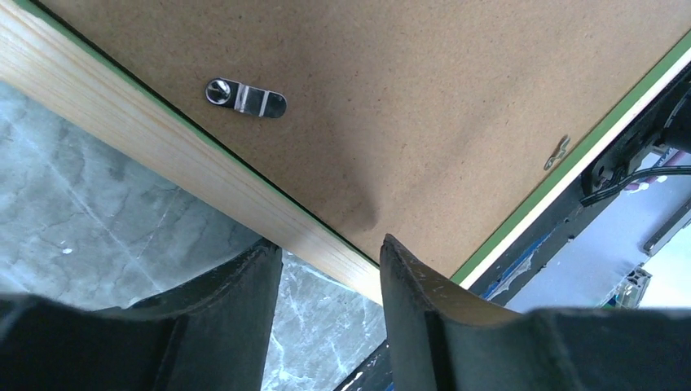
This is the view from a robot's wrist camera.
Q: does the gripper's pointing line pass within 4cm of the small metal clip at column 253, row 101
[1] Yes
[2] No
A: [2] No
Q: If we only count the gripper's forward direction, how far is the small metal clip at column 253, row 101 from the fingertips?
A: 0.009m.
